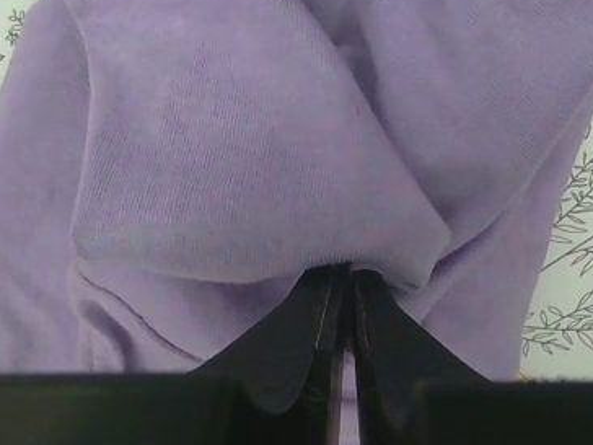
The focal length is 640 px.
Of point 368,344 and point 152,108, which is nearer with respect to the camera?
point 368,344

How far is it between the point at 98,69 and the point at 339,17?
0.06 m

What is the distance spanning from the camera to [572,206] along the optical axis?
0.600ft

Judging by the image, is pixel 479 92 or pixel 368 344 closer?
pixel 368 344

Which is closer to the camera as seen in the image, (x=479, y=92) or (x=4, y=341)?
(x=479, y=92)

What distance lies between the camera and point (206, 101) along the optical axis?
142mm

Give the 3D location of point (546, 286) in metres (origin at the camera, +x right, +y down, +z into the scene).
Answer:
(0.079, 0.020, 0.197)

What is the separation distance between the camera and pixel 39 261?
20.3 cm

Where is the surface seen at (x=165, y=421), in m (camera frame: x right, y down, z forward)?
(-0.007, 0.010, 0.033)

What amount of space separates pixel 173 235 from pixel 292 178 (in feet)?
0.10

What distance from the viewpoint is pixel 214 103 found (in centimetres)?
14.2

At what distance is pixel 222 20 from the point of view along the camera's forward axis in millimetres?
143

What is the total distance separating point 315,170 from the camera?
13.9cm

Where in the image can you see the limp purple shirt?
(331, 38)

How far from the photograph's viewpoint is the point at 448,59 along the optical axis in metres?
0.15

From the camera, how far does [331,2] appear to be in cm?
15.6
